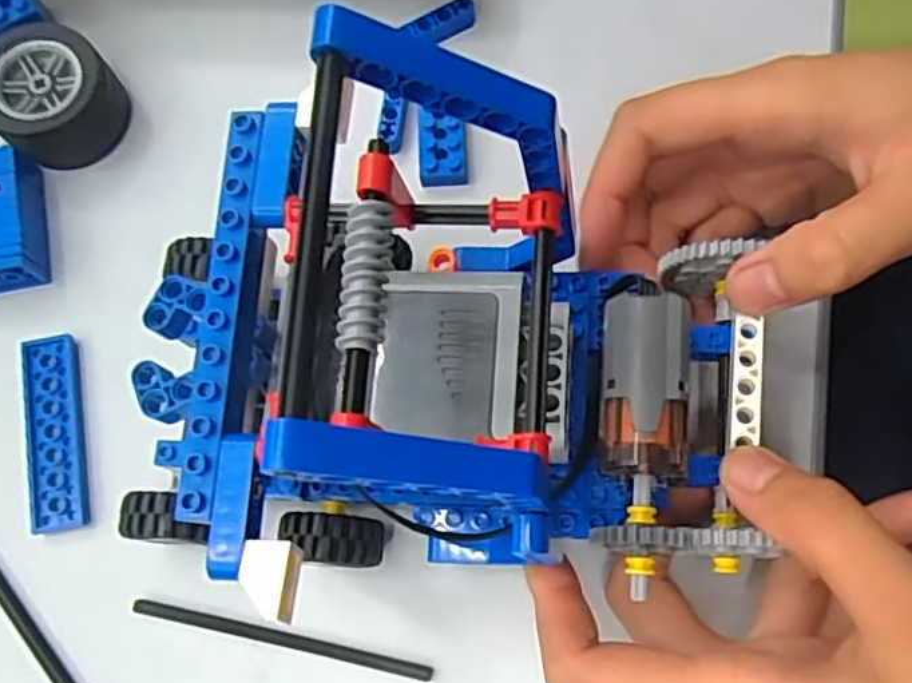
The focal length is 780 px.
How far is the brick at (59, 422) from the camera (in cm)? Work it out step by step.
Edge pixels: (48, 336), (62, 532)
True size ~ 6.3 cm
Size in the image = sqrt((62 - 48)**2 + (532 - 336)**2) = 196 px
Distance = focal length * true size / size in the image = 780 * 6.3 / 196 = 25.1 cm
